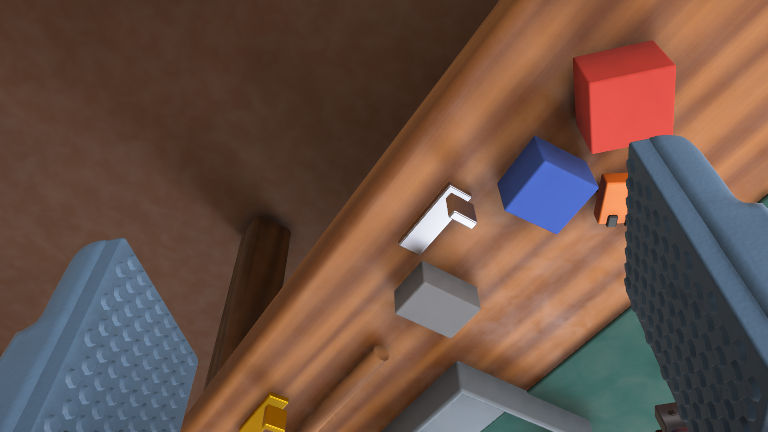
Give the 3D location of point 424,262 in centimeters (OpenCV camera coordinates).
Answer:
(4.3, 4.9, 68.6)

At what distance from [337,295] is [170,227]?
1.01m

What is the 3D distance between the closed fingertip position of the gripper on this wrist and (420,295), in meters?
0.55

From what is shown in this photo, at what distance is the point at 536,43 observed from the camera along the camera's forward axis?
0.54m

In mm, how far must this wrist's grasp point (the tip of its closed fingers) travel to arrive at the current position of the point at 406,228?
531

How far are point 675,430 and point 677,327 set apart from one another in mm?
362

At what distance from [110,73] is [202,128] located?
0.22 metres

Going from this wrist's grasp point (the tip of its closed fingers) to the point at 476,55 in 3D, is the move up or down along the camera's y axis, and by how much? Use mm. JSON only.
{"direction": "up", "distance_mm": 148}

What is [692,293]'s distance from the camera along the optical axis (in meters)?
0.09

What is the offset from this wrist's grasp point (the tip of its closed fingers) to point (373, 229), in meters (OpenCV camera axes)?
(-0.011, 0.004, 0.531)

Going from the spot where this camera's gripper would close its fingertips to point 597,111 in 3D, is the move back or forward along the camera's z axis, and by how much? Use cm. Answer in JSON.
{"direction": "forward", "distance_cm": 39.4}

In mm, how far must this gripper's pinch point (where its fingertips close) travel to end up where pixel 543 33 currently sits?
458

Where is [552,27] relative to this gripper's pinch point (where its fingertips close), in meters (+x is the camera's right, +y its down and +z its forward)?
(0.139, -0.166, 0.404)

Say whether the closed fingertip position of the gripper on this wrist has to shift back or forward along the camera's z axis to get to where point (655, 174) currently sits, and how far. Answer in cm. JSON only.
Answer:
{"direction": "back", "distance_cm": 2.6}

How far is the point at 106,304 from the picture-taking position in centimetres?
11.3

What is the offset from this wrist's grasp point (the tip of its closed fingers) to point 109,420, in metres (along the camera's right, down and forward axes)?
(-0.046, 0.024, -0.023)

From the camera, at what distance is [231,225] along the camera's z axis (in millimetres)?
1604

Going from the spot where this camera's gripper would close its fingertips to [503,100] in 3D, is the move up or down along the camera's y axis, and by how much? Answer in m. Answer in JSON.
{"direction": "up", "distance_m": 0.113}

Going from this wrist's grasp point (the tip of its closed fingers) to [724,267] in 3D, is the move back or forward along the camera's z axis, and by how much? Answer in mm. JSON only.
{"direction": "back", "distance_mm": 44}

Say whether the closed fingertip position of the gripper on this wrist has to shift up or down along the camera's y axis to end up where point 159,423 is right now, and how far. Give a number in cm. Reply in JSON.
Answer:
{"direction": "down", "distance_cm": 3.0}
